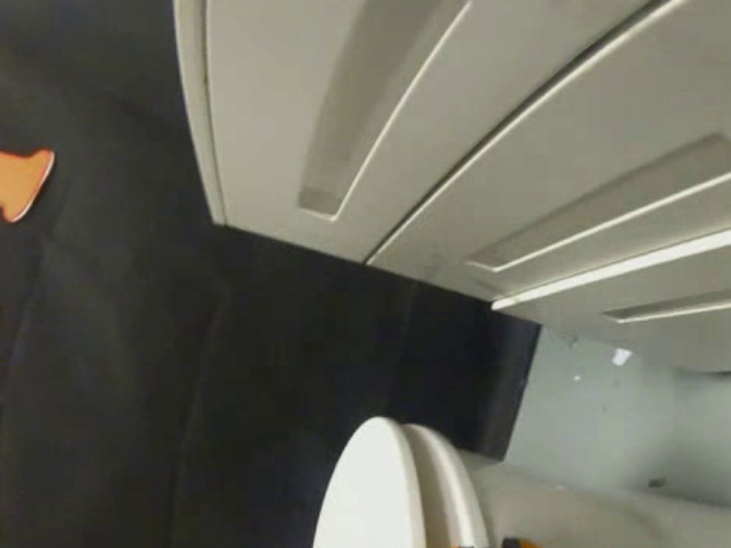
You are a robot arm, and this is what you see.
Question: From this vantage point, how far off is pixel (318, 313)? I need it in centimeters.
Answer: 109.8 cm

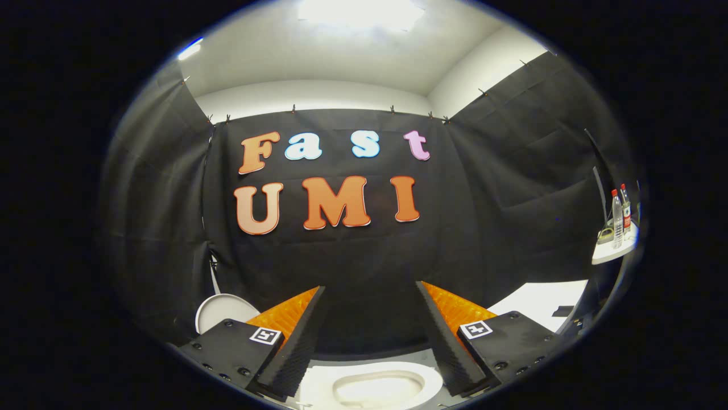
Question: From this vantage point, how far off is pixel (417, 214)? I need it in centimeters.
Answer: 120.5 cm

